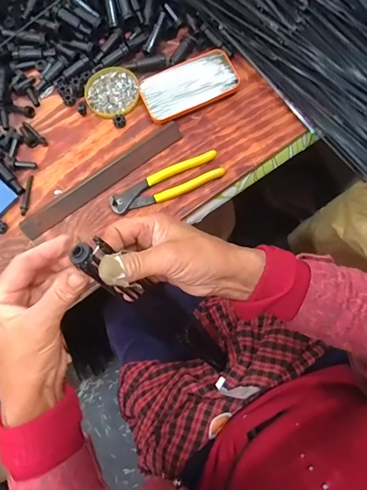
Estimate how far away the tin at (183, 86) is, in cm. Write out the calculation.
Opposite edges: (145, 106), (234, 67)
True size across the line of sight ≈ 14.9 cm
Size in pixels = √((234 - 145)² + (106 - 67)²) = 97 px
Focal length ≈ 370 px
Depth = focal length · true size / size in pixels = 370 · 14.9 / 97 = 56.8 cm
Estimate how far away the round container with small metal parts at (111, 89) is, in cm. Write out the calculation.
Opposite edges: (84, 93), (139, 93)
True size across the line of sight ≈ 8.6 cm
Size in pixels = 139 - 84 = 55 px
Depth = focal length · true size / size in pixels = 370 · 8.6 / 55 = 57.9 cm
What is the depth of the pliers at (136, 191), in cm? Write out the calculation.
Opposite edges: (109, 202), (216, 156)
True size across the line of sight ≈ 16.6 cm
Size in pixels = √((216 - 109)² + (202 - 156)²) = 116 px
Depth = focal length · true size / size in pixels = 370 · 16.6 / 116 = 52.9 cm
